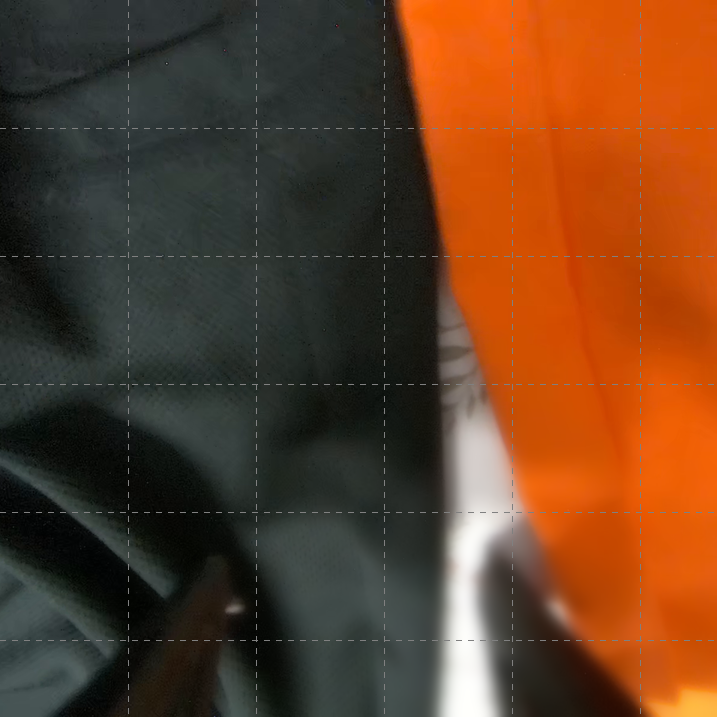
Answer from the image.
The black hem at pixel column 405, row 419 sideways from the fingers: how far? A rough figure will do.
My estimate is 1 cm right.

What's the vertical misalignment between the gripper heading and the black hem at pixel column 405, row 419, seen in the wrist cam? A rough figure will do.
4 cm up in the tool frame.

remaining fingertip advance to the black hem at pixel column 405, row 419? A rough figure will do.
Looks like 1 cm.

